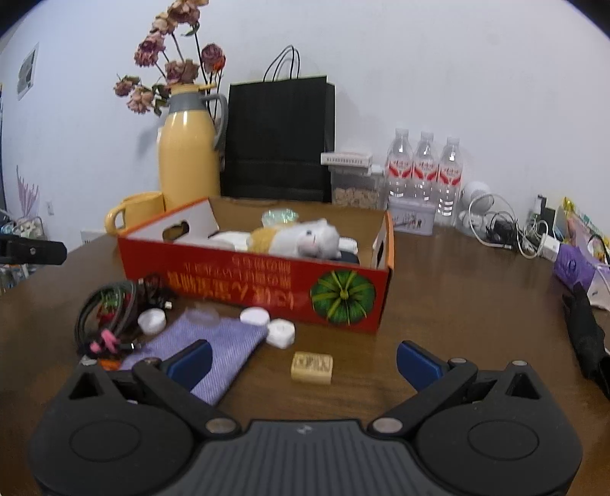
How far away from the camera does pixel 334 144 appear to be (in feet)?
2.183

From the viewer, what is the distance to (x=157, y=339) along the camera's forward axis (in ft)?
0.779

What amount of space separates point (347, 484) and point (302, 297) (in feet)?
0.745

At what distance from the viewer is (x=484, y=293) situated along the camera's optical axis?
1.136 ft

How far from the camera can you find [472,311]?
30.5 cm

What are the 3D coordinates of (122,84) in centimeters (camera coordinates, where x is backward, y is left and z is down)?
(-53.1, 51.3, -53.3)

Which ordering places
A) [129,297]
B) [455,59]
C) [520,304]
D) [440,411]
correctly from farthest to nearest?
[455,59] > [520,304] > [129,297] > [440,411]

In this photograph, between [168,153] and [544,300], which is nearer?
[544,300]

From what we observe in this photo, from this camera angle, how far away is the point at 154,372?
76mm

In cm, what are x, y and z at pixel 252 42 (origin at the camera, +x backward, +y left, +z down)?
(-57.9, 14.7, -64.7)

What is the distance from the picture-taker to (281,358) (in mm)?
235

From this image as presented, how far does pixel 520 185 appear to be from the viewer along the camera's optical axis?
0.559 meters

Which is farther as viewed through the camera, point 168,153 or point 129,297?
point 168,153

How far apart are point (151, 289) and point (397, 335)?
0.277 m

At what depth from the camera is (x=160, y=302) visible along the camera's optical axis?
0.915 feet

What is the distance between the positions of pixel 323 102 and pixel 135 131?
71.8 centimetres

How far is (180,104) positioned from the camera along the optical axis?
479mm

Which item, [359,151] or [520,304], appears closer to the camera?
[520,304]

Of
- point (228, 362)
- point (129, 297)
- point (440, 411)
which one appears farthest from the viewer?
point (129, 297)

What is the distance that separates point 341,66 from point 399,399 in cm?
72.1

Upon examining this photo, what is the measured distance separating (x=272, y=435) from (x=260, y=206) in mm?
459

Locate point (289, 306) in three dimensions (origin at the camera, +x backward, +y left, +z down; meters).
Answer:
(-0.275, 0.016, 0.030)

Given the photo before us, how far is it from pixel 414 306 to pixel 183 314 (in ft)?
0.845
